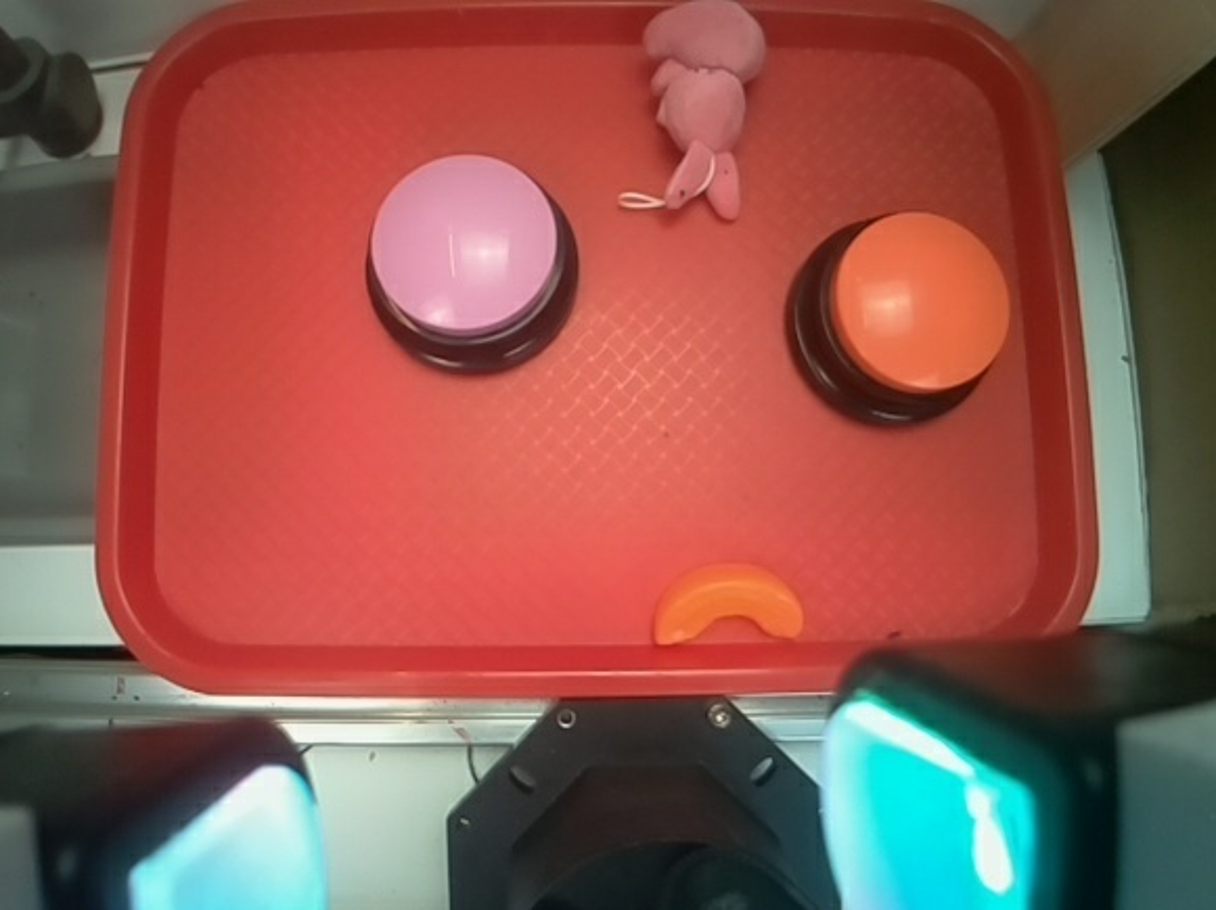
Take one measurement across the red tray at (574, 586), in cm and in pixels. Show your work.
Real size: about 41.0 cm
Opposite edges: (107, 348), (1081, 348)
Size in pixels = 1081 - 107 = 974 px
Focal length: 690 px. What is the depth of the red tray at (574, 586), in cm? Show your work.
Depth = focal length * real size / size in pixels = 690 * 41.0 / 974 = 29.0 cm
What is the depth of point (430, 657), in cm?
27.6
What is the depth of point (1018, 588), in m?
0.29
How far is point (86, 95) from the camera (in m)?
0.29
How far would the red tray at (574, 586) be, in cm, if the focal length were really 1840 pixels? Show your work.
Depth = focal length * real size / size in pixels = 1840 * 41.0 / 974 = 77.5 cm
